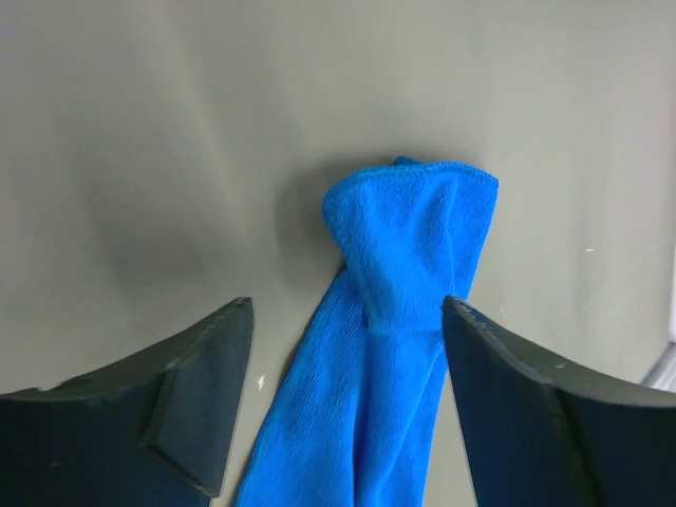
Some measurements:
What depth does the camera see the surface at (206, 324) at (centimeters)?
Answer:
11.4
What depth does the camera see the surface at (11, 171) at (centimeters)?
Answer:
11.5
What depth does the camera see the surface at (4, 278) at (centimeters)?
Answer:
11.9
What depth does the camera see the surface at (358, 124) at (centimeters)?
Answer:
18.3
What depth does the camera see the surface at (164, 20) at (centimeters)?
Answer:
13.1
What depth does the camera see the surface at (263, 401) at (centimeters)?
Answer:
18.0
